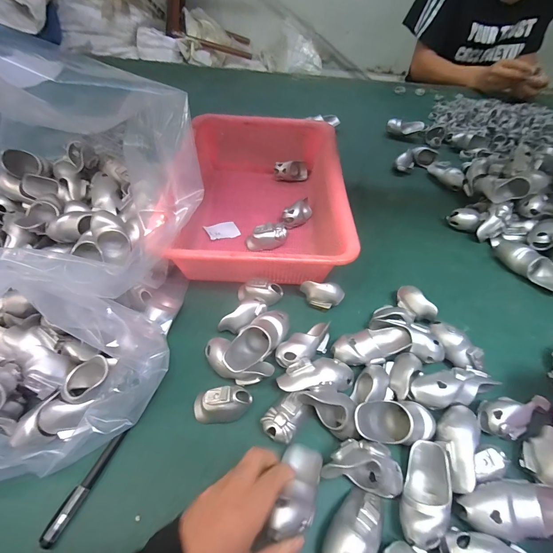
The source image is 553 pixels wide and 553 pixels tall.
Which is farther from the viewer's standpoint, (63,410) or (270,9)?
(270,9)

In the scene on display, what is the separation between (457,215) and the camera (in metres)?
0.52

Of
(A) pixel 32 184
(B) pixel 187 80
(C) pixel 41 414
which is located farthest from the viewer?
(B) pixel 187 80

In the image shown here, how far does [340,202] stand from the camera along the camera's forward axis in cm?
43.1

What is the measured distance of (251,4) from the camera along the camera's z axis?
151.9 cm

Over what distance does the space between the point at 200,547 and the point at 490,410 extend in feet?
0.96

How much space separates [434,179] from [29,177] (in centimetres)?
69.4

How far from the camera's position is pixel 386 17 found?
1.52 metres

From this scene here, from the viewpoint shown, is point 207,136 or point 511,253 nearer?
point 511,253

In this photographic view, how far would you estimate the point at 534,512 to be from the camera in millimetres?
257

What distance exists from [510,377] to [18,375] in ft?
1.74

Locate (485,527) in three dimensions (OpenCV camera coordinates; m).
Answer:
(0.173, 0.207, 0.259)

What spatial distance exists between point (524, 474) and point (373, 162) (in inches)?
22.06

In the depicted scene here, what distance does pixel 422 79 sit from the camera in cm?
102.5

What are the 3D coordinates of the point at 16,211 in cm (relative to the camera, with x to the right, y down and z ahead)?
(-37.9, -9.4, 45.7)

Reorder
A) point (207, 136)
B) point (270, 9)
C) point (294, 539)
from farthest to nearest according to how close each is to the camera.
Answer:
point (270, 9) → point (207, 136) → point (294, 539)

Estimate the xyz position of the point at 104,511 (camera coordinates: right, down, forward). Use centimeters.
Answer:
(-15.7, 21.5, 28.6)

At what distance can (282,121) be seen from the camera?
58.1 cm

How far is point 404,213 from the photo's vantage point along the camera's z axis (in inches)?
21.57

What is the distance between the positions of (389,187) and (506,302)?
0.924ft

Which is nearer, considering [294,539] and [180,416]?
[294,539]

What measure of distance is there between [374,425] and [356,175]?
17.96 inches

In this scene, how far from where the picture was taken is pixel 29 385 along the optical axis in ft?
0.99
